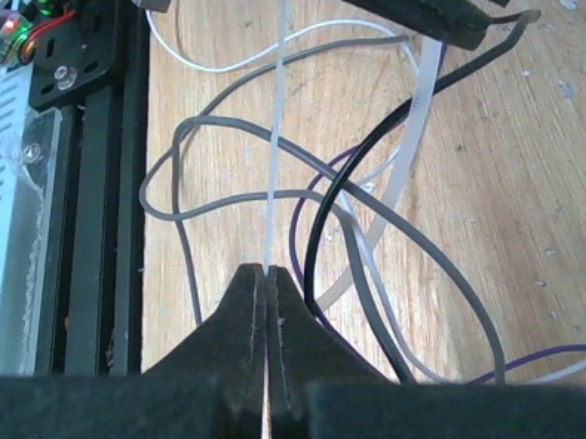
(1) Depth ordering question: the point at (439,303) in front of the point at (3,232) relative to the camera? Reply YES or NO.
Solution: YES
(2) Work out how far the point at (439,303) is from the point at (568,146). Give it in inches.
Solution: 2.9 inches
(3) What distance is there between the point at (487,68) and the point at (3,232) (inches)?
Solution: 10.9 inches
